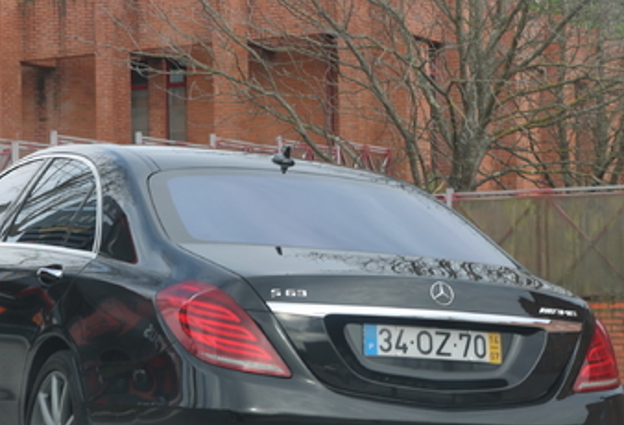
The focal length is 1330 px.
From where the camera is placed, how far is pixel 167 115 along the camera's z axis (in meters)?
36.1

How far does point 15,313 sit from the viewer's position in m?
5.31

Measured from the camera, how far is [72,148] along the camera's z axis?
19.4 feet

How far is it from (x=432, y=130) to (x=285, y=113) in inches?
85.1

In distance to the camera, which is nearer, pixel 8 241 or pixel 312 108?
pixel 8 241

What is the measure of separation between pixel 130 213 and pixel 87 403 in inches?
30.2

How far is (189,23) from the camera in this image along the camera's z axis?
31388 millimetres

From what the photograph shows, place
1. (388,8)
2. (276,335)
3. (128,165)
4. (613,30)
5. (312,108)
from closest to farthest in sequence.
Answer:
(276,335), (128,165), (388,8), (613,30), (312,108)

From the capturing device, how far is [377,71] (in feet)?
61.5

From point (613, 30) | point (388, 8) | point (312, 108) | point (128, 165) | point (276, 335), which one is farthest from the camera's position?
point (312, 108)

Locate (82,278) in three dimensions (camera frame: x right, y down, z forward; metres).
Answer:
(-0.85, 0.24, 4.91)

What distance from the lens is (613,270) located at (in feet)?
48.9

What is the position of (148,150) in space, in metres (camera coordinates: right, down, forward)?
(-0.68, -0.26, 5.50)

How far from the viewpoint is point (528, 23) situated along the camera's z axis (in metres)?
17.2

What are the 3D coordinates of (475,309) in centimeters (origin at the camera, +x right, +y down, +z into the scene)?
(56, 33, 458)

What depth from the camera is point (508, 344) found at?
4620 mm

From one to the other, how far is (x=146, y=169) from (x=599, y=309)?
10.4 m

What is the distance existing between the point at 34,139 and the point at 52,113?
98cm

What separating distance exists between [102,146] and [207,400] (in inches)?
68.4

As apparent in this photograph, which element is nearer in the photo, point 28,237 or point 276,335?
point 276,335

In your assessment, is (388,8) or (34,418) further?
(388,8)

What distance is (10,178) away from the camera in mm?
6331

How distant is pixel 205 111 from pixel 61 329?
30.0m
